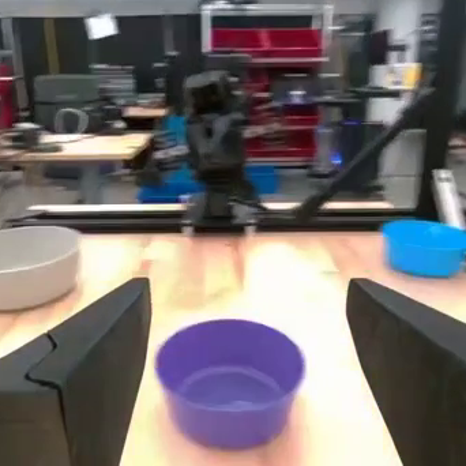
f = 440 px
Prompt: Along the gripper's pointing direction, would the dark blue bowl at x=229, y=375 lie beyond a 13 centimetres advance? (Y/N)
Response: Y

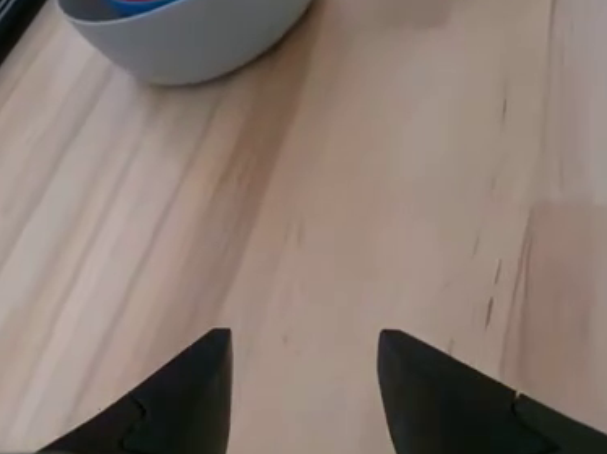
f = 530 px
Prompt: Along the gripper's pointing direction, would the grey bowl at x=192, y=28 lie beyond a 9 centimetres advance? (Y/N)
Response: Y

